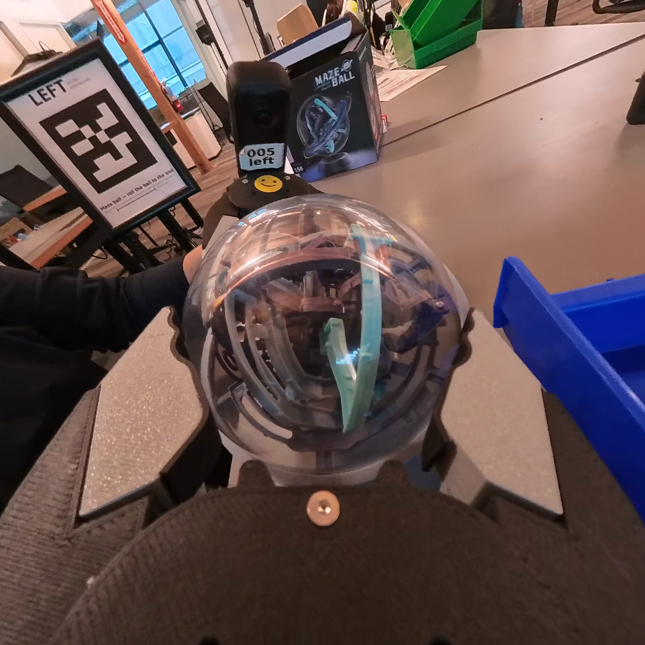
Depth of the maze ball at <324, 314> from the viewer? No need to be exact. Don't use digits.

Twelve centimetres

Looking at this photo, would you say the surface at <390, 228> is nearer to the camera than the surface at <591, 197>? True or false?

True

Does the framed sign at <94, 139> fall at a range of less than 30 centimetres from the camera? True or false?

False

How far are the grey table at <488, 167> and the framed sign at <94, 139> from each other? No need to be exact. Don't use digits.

Seventy-eight centimetres

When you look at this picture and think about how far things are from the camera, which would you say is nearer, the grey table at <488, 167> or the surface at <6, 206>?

The grey table at <488, 167>

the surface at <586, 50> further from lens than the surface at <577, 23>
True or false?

False

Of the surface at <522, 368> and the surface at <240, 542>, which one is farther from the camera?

The surface at <522, 368>

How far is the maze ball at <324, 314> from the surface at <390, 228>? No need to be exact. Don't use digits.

Six centimetres

